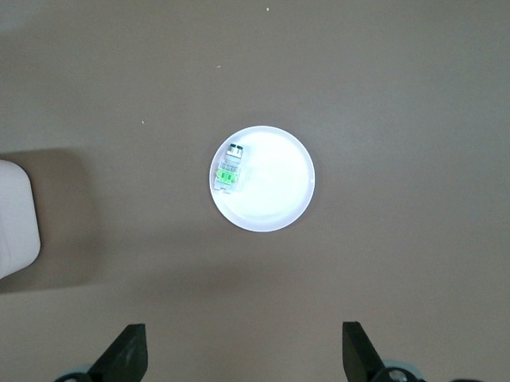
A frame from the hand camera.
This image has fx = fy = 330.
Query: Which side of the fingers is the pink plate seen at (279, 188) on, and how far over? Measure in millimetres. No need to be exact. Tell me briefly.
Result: 36mm to the right.
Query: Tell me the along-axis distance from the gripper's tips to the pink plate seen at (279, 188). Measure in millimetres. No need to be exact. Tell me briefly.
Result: Around 435mm to go.
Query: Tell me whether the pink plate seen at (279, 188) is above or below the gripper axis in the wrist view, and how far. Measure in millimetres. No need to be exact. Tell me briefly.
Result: Approximately 44mm up.
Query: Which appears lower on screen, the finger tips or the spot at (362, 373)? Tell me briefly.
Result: The spot at (362, 373) is lower in the frame.
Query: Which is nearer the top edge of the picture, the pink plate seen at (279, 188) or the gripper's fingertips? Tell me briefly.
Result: The pink plate seen at (279, 188) is closer to the top edge than the gripper's fingertips.
